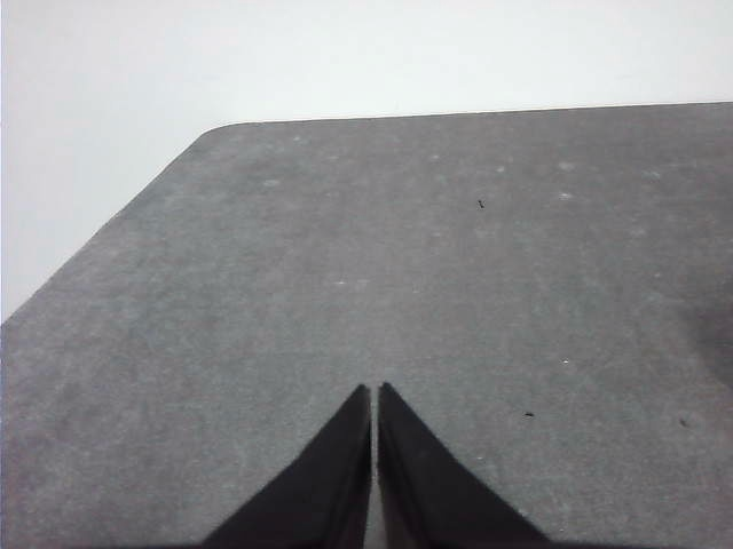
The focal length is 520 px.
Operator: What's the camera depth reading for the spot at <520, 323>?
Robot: 32.6 centimeters
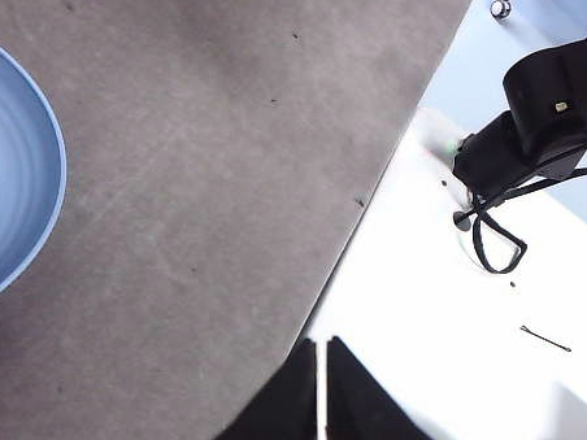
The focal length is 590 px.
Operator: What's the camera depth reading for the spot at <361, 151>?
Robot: 49.2 centimeters
